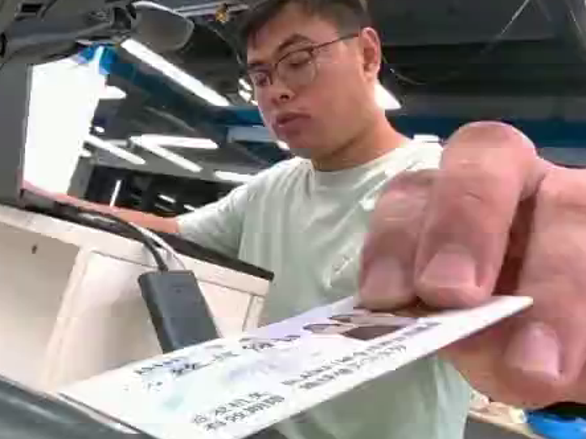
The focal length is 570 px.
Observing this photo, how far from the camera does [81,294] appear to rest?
378 millimetres

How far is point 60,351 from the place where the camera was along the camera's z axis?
1.222 feet

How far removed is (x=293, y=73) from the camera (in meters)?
0.628

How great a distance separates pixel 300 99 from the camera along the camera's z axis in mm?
641

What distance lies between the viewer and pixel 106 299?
0.392 meters

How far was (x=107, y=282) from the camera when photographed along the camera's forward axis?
0.392 m
